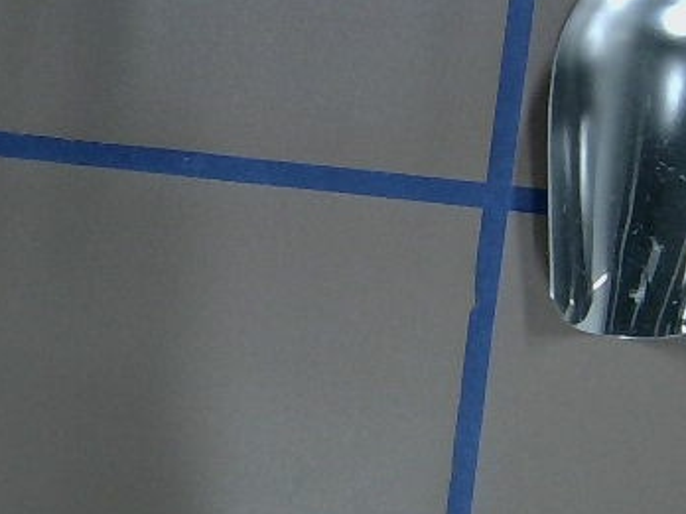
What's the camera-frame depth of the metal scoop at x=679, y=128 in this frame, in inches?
It's 13.1 inches away.
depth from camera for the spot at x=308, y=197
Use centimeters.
Looks like 35.5 centimeters.
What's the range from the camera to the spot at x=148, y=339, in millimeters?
About 351 millimeters from the camera.
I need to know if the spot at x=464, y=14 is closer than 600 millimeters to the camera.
Yes
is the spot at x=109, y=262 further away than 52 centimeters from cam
No
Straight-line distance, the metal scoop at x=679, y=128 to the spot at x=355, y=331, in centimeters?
Roughly 13.6 centimeters in a straight line.
